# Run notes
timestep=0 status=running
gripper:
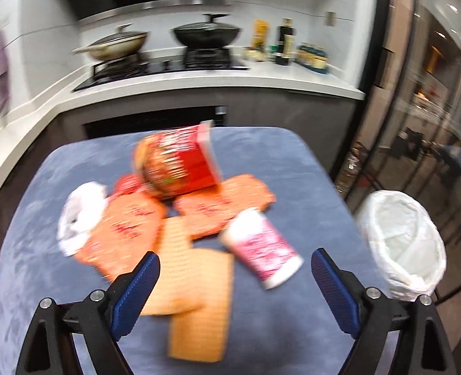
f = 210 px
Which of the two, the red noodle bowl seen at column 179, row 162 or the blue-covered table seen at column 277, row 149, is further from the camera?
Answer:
The blue-covered table
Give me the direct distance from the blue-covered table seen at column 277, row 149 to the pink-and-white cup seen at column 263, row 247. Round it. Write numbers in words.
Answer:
Twenty-nine centimetres
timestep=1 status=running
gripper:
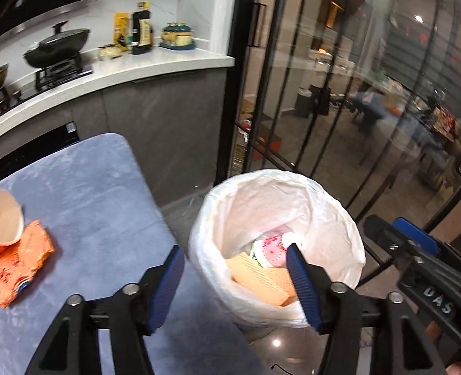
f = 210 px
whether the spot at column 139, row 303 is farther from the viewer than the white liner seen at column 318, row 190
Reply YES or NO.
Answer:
NO
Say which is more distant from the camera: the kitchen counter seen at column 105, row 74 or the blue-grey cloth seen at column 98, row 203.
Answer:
The kitchen counter
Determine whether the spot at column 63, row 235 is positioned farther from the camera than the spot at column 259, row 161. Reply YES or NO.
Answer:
NO
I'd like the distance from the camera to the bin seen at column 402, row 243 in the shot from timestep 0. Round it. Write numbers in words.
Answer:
Forty centimetres
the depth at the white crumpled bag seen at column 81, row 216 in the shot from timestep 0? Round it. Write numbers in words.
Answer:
Twenty-five centimetres
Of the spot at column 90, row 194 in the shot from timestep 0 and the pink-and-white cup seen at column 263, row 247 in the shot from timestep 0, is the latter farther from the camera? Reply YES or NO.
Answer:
NO
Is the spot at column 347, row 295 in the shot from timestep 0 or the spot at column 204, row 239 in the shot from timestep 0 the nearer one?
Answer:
The spot at column 347, row 295 in the shot from timestep 0
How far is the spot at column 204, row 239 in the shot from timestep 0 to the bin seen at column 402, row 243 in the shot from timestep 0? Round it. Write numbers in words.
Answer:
Fifty-one centimetres
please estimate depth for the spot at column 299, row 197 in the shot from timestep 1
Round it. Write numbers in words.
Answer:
Thirty-seven centimetres
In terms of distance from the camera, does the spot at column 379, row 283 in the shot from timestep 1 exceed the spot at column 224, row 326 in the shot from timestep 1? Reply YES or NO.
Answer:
YES
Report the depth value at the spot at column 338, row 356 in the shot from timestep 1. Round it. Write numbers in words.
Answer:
Four centimetres
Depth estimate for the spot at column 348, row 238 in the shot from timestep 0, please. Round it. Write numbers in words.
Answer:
Twenty-nine centimetres
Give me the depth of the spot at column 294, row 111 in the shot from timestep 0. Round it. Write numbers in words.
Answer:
Eighty-one centimetres
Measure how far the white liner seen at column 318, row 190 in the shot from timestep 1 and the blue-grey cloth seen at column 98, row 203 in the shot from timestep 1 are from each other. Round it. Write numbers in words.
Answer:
Thirty-six centimetres
